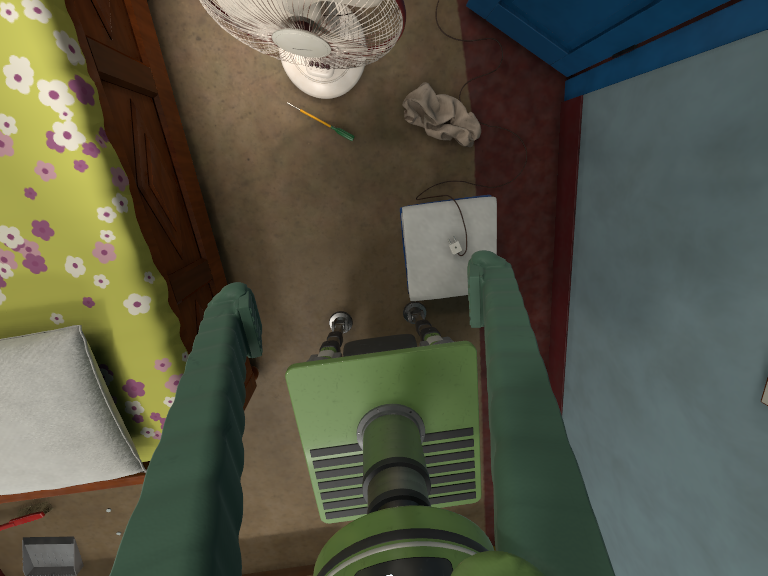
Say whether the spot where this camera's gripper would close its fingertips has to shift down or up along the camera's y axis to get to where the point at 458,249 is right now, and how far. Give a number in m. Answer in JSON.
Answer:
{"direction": "up", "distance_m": 0.116}

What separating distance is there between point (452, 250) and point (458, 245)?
2.2 centimetres

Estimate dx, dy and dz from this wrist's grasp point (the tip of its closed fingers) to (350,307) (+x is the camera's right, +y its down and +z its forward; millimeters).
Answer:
(-124, 77, 1169)

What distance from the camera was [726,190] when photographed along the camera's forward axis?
2.274 feet

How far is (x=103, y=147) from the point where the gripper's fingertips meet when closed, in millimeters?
824

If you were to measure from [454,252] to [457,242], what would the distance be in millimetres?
30

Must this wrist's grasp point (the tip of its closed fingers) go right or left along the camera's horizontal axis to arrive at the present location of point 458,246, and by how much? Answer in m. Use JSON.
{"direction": "right", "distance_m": 0.229}

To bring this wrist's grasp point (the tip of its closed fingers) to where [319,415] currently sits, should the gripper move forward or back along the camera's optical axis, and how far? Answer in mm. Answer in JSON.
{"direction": "forward", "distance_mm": 714}

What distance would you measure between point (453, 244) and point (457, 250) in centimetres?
2.2

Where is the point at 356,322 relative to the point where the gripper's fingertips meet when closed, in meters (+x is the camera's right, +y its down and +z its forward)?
(-0.102, 0.141, 1.192)

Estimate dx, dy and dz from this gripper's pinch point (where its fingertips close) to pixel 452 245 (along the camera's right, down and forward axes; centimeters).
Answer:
(21.1, -12.7, 74.3)

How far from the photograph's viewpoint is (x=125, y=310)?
2.638 ft

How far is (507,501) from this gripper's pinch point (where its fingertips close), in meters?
0.174

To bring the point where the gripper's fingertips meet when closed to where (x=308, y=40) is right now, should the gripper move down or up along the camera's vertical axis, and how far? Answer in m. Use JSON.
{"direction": "up", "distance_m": 0.531}

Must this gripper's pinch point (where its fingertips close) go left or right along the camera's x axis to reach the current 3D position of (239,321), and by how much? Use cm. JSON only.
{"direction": "left", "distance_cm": 6.6}

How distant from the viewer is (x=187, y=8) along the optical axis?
1052 mm

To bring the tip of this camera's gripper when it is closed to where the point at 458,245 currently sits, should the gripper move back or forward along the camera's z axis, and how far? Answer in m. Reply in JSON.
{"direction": "forward", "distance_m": 0.744}

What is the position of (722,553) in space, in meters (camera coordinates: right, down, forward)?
(0.808, 0.633, 0.809)

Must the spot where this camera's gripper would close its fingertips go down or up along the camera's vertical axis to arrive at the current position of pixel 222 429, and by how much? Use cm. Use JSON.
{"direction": "down", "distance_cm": 3.9}

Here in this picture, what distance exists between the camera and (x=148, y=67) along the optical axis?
93.9 centimetres
